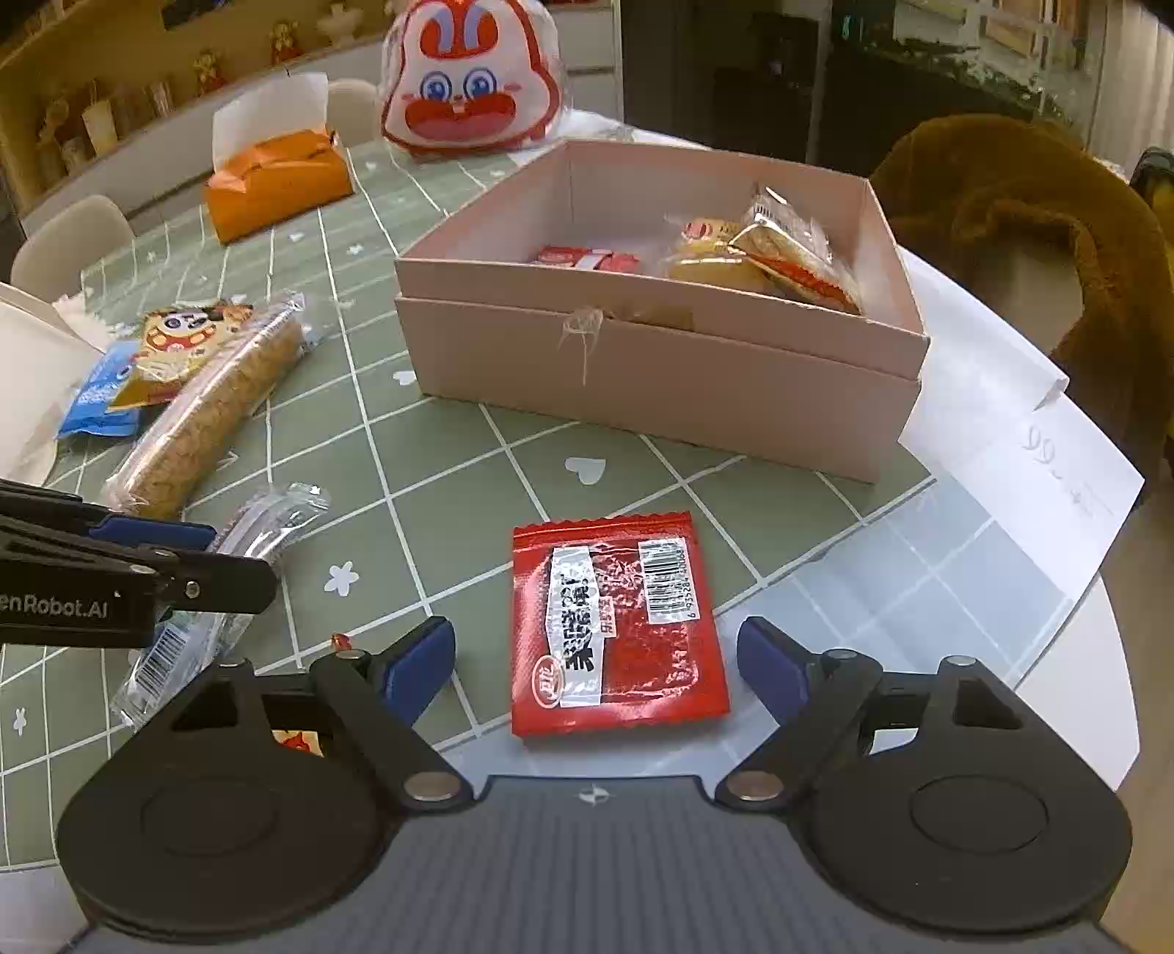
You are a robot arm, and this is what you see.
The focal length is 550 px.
**Question:** Is the red-and-white rabbit bag at (470, 71) nearer the camera than the red packet at (613, 614), or is it the reverse?
**Answer:** the red packet

**Question:** Quick one: is the red packet at (613, 614) under 0.14 m wide? Return a boolean.
**Answer:** true

**Question:** What's the distance between the pink cardboard box at (789, 382) and the red-and-white rabbit bag at (470, 71)?
**Answer:** 0.522 m

